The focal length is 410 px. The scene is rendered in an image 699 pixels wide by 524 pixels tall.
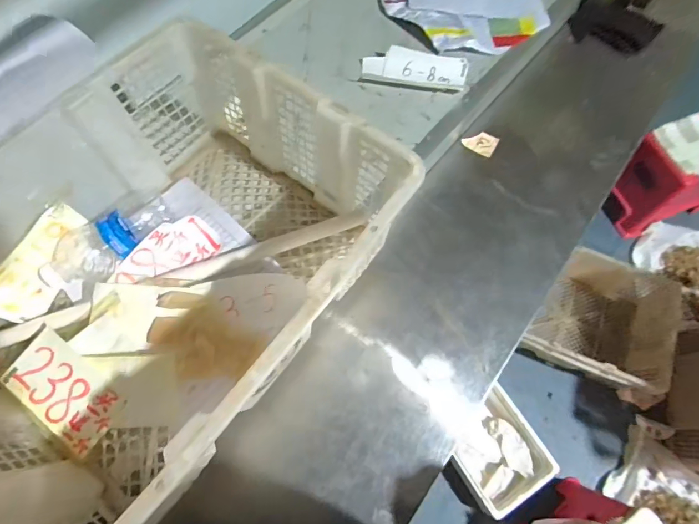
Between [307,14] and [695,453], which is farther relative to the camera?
[695,453]

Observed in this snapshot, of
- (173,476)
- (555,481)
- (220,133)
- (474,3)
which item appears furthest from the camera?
(555,481)

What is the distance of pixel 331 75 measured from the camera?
646 millimetres

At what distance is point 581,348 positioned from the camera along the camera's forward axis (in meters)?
1.24

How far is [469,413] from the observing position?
1.19 meters

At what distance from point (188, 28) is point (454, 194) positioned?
418 millimetres

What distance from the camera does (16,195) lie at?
437 millimetres

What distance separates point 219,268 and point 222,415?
8.45 inches

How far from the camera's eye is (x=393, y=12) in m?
0.69

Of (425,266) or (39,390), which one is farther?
(425,266)

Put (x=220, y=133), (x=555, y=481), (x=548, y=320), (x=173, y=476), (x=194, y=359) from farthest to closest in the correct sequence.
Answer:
(x=548, y=320) → (x=555, y=481) → (x=220, y=133) → (x=194, y=359) → (x=173, y=476)

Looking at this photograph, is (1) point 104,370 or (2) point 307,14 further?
(2) point 307,14

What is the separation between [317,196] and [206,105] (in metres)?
0.19

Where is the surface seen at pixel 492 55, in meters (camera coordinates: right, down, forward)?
(0.230, -0.331, 0.654)

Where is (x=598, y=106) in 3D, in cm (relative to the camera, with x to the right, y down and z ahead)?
(42.7, -26.7, 69.4)

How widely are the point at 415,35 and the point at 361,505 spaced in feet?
2.26

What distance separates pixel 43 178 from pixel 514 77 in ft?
2.27

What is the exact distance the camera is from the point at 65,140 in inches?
17.57

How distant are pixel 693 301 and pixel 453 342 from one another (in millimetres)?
1302

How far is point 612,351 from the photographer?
1.20m

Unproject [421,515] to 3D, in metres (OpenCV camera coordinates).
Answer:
(0.208, 0.734, 1.162)

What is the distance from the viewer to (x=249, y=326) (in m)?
0.49

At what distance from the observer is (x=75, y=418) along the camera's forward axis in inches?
17.13
